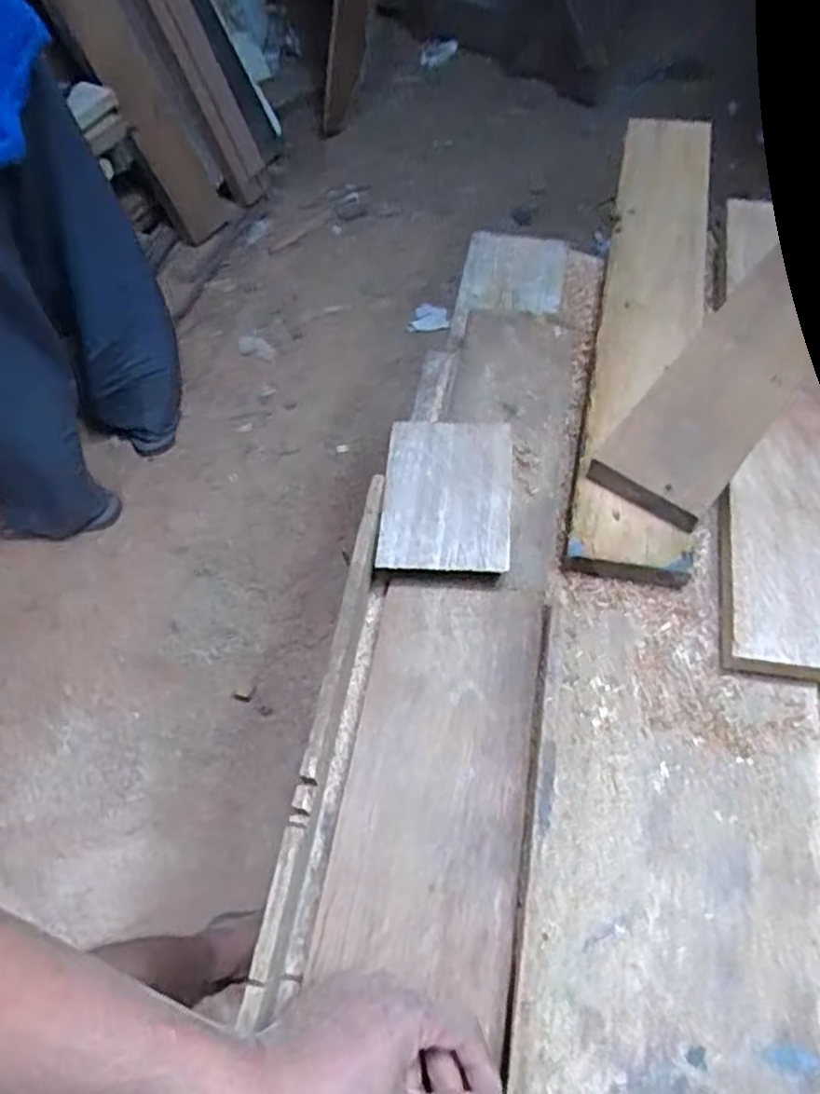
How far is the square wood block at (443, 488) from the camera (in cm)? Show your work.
Opposite edges: (441, 422), (441, 573)
True span ≈ 12.6 cm
Apparent span = 573 − 422 = 151 px
Focal length ≈ 730 px
Depth = focal length × true span / apparent span = 730 × 12.6 / 151 = 60.9 cm
